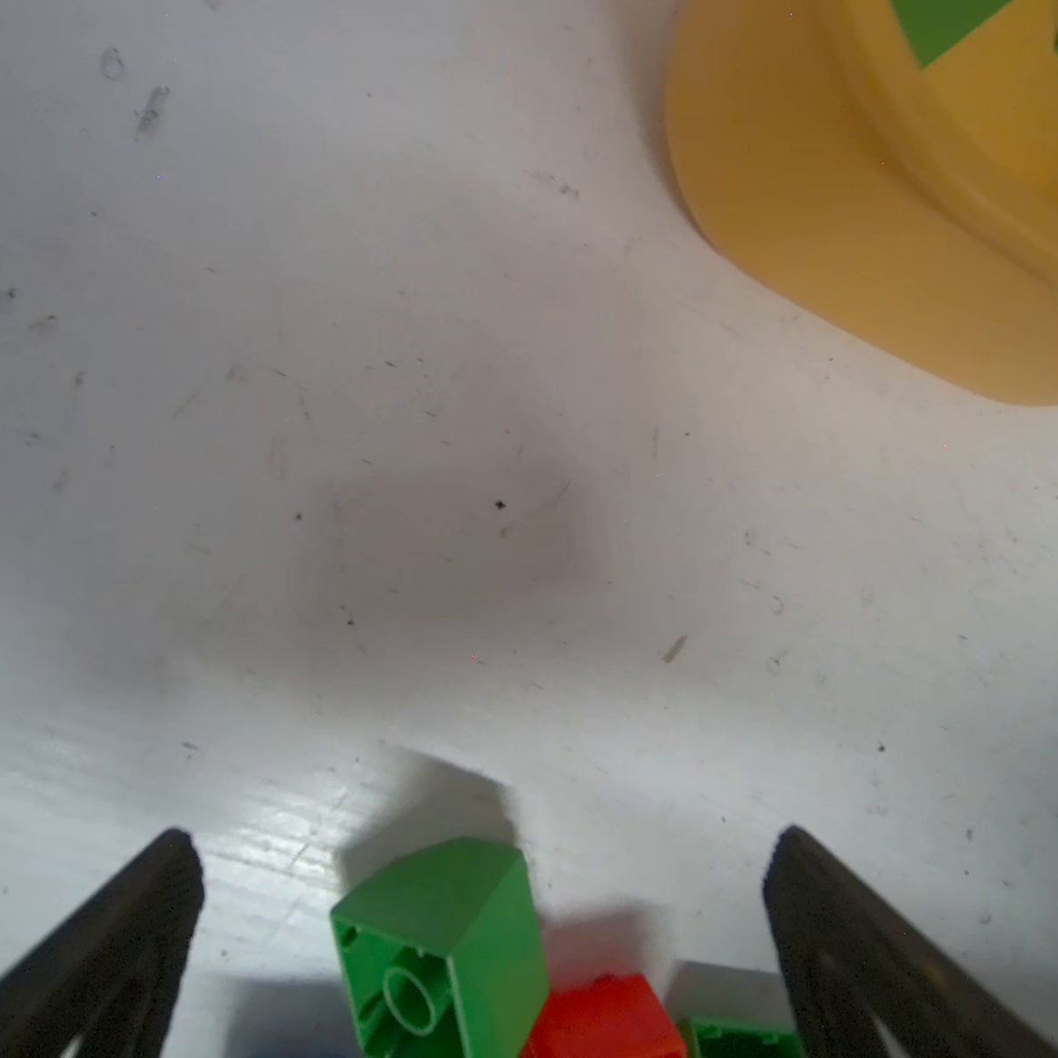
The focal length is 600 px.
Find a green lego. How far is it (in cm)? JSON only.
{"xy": [438, 931], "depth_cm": 11.1}
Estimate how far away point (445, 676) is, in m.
0.136
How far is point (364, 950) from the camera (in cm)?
12.3
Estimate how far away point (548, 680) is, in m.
0.141
